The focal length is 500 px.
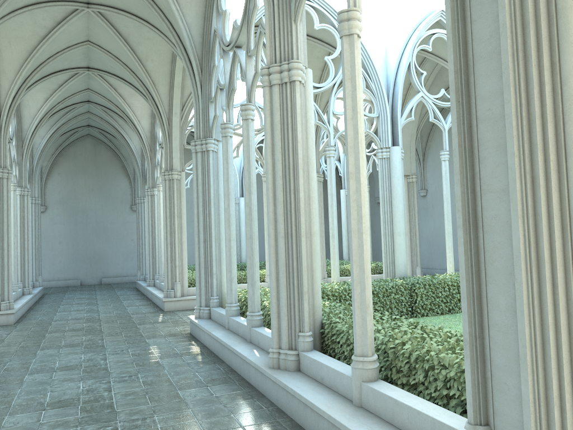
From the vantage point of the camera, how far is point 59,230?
82.4ft

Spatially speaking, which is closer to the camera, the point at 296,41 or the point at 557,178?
the point at 557,178

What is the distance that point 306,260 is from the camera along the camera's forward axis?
19.5 feet

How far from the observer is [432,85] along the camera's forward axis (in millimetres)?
17242

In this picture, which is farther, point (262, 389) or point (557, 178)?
point (262, 389)

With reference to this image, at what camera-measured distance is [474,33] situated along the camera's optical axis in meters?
2.89

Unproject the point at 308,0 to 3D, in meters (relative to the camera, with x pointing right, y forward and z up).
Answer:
(0.51, 11.66, 5.03)

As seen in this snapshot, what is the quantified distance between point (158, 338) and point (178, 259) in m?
4.58

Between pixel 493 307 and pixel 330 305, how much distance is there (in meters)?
4.77

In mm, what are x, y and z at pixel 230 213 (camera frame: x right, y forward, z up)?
(-999, 8905, 35)

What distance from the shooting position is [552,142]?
97.8 inches

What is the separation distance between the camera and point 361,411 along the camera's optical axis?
440 cm

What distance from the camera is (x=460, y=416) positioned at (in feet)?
11.7

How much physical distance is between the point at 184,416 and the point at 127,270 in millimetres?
22024

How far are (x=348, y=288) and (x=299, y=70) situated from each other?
5.61 metres

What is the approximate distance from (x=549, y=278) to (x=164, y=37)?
10.4 meters

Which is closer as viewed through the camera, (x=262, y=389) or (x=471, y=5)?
(x=471, y=5)

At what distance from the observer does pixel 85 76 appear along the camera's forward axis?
17.1m

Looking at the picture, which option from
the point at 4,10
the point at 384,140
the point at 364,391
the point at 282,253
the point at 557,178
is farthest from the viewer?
the point at 384,140

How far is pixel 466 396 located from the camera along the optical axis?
9.45 ft

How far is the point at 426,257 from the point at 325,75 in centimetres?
1170

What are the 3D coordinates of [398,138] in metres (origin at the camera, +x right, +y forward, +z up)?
(2.75, 12.21, 1.88)

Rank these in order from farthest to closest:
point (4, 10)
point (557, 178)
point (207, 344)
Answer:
point (4, 10)
point (207, 344)
point (557, 178)
